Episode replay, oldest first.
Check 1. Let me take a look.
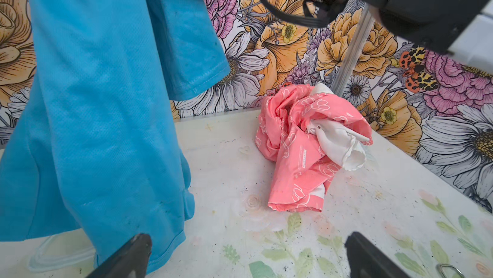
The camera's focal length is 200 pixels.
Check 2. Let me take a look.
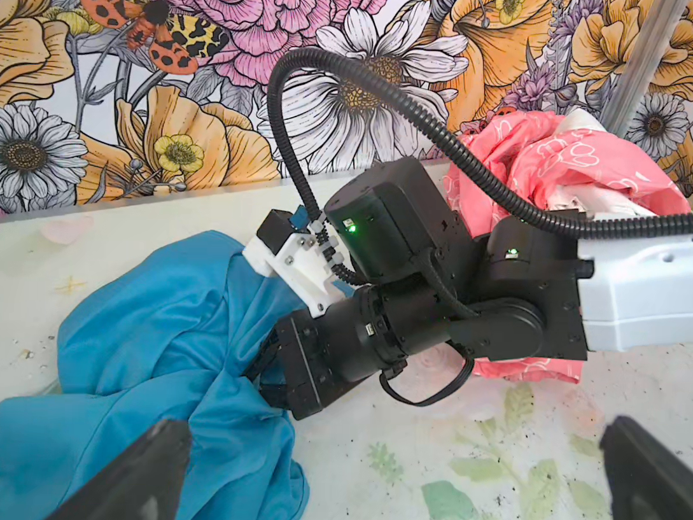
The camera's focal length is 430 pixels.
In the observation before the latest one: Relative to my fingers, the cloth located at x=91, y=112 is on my left.
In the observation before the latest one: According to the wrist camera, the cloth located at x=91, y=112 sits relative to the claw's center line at 2.6cm up.
